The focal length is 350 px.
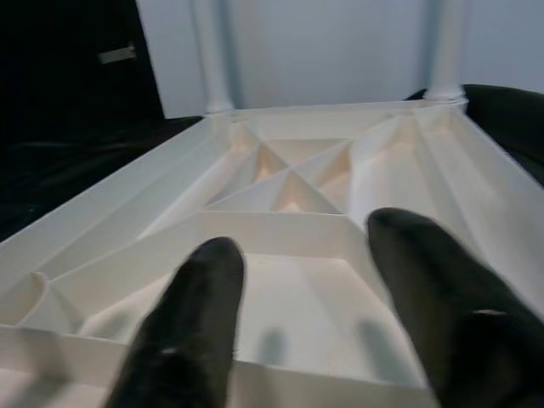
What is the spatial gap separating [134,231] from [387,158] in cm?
26.7

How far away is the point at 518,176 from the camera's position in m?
0.246

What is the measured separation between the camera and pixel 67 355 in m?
0.165

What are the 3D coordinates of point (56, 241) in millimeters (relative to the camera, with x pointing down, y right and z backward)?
(31, -154, -247)

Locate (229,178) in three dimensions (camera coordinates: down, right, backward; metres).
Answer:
(-0.019, -0.040, -0.324)

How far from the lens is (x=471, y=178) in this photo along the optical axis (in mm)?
306

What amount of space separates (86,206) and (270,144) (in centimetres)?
20.5

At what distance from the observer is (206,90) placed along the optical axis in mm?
553

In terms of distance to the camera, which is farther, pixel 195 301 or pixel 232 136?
pixel 232 136

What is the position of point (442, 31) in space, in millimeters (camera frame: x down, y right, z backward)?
(-216, 219, -445)

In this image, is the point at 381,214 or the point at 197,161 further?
the point at 197,161

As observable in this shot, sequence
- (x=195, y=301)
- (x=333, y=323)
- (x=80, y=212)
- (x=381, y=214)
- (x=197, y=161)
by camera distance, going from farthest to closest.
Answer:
(x=197, y=161)
(x=80, y=212)
(x=333, y=323)
(x=381, y=214)
(x=195, y=301)

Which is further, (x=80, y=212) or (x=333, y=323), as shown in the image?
(x=80, y=212)

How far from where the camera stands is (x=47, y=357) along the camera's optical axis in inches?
6.73

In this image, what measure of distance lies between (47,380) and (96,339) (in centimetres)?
5.5

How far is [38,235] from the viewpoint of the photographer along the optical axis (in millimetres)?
238

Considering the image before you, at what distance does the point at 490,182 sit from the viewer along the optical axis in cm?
28.6

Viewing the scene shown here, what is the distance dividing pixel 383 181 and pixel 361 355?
0.203 metres

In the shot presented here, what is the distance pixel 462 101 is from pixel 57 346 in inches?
19.22

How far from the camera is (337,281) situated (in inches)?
8.57

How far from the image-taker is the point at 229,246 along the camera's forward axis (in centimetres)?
9.9

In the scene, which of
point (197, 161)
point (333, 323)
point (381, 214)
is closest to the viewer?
point (381, 214)

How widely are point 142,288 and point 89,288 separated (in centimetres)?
3.3
